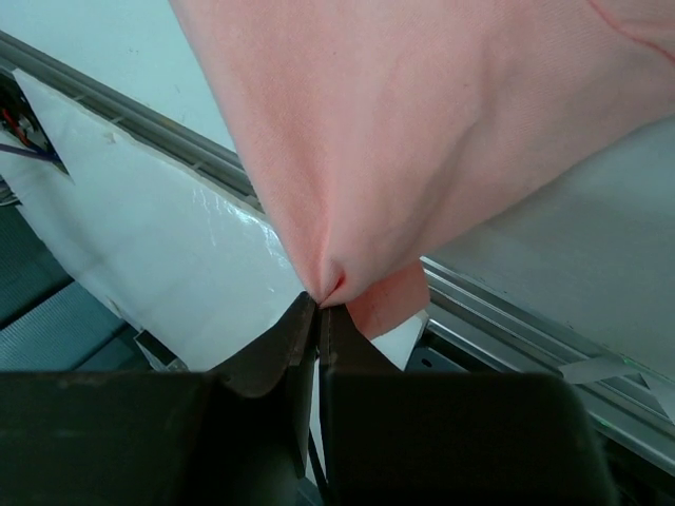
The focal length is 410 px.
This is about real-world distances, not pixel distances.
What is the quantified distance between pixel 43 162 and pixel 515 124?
547 mm

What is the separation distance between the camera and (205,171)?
0.28m

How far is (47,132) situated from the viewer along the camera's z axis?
40.1cm

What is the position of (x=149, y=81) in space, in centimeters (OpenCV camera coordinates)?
(-11.2, -10.6, 24.4)

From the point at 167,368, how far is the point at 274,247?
23.40 inches

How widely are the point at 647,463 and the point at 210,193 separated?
0.889 ft

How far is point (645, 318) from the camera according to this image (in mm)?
144

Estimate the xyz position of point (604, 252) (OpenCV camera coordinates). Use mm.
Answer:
(90, -2, 138)

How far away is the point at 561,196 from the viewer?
0.14 m

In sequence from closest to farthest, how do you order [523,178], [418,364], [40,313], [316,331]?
[316,331], [523,178], [418,364], [40,313]

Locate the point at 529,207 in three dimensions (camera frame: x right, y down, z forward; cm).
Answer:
(6.8, -1.8, 14.5)

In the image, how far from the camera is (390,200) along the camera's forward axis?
12.9 cm

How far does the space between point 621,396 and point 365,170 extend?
157mm

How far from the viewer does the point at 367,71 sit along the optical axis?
12.9 centimetres

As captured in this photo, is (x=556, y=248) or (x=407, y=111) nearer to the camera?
(x=407, y=111)

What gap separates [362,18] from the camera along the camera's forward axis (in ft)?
0.42

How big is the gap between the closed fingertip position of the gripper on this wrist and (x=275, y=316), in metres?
0.19

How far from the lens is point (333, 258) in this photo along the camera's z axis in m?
0.13

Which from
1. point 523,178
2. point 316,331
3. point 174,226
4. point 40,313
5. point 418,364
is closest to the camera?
point 316,331

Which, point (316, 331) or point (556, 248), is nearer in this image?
point (316, 331)

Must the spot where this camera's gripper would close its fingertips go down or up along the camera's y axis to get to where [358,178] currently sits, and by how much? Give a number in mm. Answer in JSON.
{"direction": "up", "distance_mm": 42}

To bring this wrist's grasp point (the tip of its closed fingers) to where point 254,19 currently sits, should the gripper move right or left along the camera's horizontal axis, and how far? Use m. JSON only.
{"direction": "left", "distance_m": 0.023}

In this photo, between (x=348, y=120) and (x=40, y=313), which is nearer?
(x=348, y=120)

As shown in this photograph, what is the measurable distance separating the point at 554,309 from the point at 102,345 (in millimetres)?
4380

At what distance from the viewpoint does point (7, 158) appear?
596 millimetres

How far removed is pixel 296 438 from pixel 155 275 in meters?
0.48

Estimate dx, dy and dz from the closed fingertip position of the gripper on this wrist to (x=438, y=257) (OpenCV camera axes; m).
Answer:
(0.052, -0.017, 0.041)
